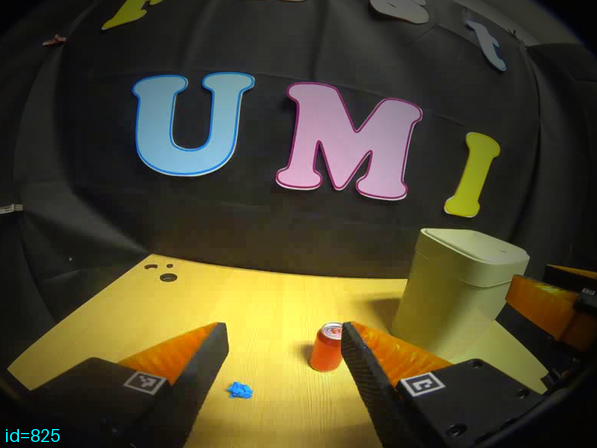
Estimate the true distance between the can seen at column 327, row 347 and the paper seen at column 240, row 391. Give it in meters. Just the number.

0.169

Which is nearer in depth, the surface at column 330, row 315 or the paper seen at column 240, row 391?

paper seen at column 240, row 391

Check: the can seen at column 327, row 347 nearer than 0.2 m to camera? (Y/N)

N

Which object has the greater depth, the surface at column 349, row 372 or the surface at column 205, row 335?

surface at column 349, row 372

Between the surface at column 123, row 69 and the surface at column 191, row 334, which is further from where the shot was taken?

surface at column 123, row 69

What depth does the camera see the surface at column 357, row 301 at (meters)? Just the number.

0.651

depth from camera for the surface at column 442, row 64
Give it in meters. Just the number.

0.462

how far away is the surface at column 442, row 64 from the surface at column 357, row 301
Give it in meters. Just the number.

0.827

